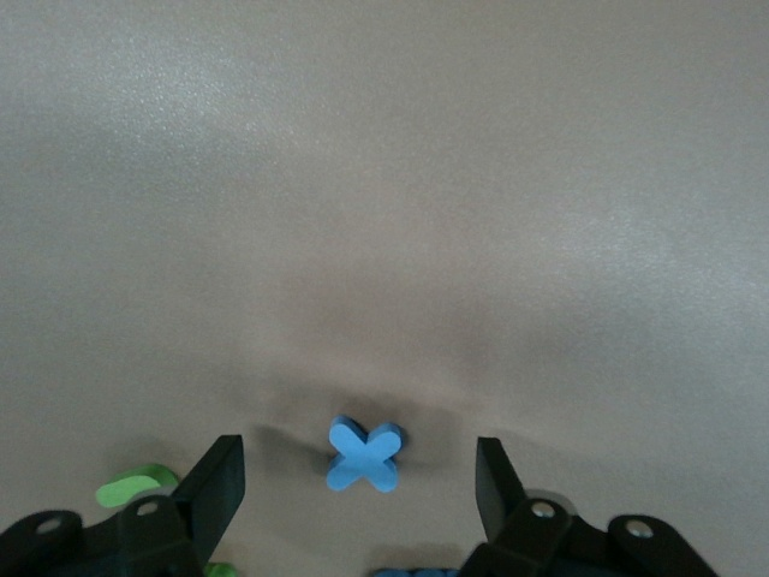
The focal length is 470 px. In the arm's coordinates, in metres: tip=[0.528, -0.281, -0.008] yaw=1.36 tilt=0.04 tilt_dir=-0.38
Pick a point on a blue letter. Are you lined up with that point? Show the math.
Blue letter: at (364, 456)
Going straight down, the gripper lands at: (359, 469)
Gap right in the picture ≈ 0.002 m
Gap up in the picture ≈ 0.008 m
Picture right, in the arm's axes = (cos(yaw), sin(yaw)) = (cos(1.36), sin(1.36)) = (0.209, 0.978)
Picture up, in the arm's axes = (-sin(yaw), cos(yaw)) = (-0.978, 0.209)
Move = gap right · picture right + gap up · picture up = 0.002 · (0.209, 0.978) + 0.008 · (-0.978, 0.209) = (-0.007, 0.004) m
New position = tip + move = (0.528, -0.281) + (-0.007, 0.004) = (0.521, -0.277) m
Distance to move = √((-0.007)² + 0.004²) = 0.008 m
Lined up (within 0.02 m)? 0.008 < 0.02, so yes
